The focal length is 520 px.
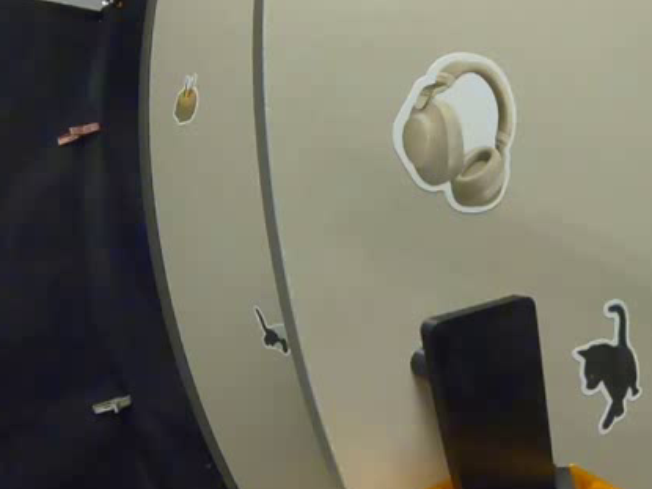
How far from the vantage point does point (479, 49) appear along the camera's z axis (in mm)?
130

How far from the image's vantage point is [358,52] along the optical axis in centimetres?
12.7

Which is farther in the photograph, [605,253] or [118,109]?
[118,109]

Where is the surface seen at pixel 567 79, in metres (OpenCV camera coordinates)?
(0.069, -0.058, 0.131)

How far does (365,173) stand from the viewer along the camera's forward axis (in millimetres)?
127

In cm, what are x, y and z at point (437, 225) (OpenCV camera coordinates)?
(2.9, -0.6, 13.0)

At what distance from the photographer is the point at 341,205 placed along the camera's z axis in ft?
0.415

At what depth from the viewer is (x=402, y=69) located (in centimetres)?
12.9

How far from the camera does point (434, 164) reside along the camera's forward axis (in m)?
0.130

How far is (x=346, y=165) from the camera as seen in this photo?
0.127 meters

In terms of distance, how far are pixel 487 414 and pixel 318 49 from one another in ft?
0.371

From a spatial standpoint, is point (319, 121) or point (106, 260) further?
point (106, 260)

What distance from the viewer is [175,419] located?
0.968 meters

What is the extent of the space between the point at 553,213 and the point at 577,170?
0.056 feet

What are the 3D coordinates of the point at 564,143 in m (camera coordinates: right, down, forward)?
(0.068, -0.034, 0.132)

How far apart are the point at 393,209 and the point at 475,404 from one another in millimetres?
59

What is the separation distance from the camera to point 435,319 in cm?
11.0

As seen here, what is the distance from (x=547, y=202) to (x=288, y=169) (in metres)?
0.073

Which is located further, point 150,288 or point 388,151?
point 150,288

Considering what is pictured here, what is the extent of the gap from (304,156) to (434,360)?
6.4 centimetres

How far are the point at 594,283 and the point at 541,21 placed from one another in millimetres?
95
